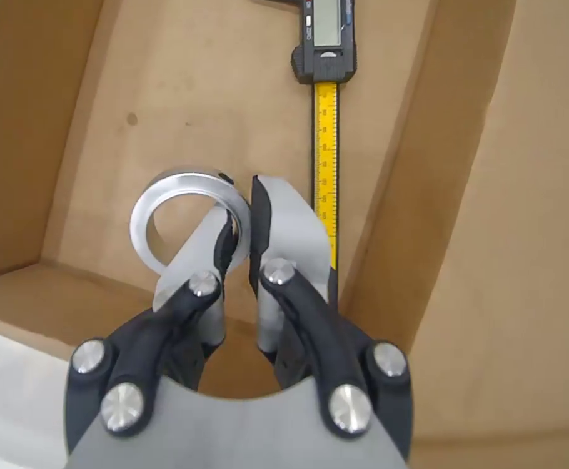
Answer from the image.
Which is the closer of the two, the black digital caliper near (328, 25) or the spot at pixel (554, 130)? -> It looks like the spot at pixel (554, 130) is nearer.
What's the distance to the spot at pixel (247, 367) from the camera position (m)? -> Roughly 0.154 meters from the viewpoint.
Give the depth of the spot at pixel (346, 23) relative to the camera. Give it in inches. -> That's 6.2 inches.
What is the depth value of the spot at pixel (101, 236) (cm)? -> Close to 17.8 centimeters.
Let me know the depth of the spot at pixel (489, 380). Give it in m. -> About 0.137 meters.
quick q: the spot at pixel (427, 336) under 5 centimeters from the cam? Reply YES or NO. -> NO
